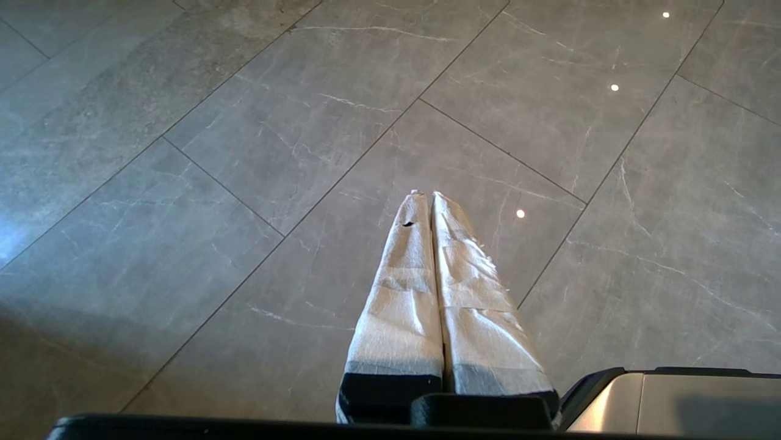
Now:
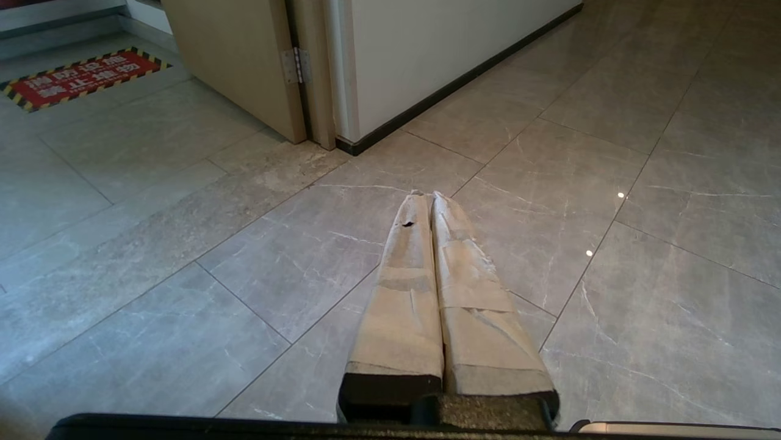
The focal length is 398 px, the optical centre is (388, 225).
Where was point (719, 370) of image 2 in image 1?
[760, 265]
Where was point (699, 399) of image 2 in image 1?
[729, 297]
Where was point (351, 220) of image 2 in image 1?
[345, 77]
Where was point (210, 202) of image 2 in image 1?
[169, 55]
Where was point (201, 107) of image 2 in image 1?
out of view
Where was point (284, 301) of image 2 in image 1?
[272, 186]
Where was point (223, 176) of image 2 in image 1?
[179, 15]
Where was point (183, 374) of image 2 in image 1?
[171, 271]
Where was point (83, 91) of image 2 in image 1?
out of view
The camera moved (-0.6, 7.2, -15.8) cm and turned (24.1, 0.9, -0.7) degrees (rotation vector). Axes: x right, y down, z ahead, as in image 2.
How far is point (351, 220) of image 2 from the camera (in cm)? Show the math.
In image 1: (345, 77)
Lens distortion: small
Without the rotation = (345, 77) rotated by (-24.1, -0.9, 0.7) degrees = (342, 250)
Parallax in y = 250 - 220 = 30 px
Pixels from centre = 250 - 225 = 25 px
Depth = (focal length * move down - pixels from centre * move ahead) / parallax = (398 * 7.2 - 25 * (-15.8)) / 30 = (2865.6 - (-395)) / 30 = 3260.6 / 30 = 108.7 cm
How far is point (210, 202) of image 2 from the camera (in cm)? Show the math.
In image 1: (169, 55)
Lens distortion: small
Without the rotation = (169, 55) rotated by (-24.1, -0.9, 0.7) degrees = (180, 229)
Parallax in x = 180 - 210 = -30 px
Pixels from centre = 180 - 388 = -208 px
Depth = (focal length * move right - pixels from centre * move ahead) / parallax = (398 * (-0.6) - (-208) * (-15.8)) / (-30) = (-238.8 - 3286.4) / (-30) = -3525.2 / (-30) = 117.5 cm
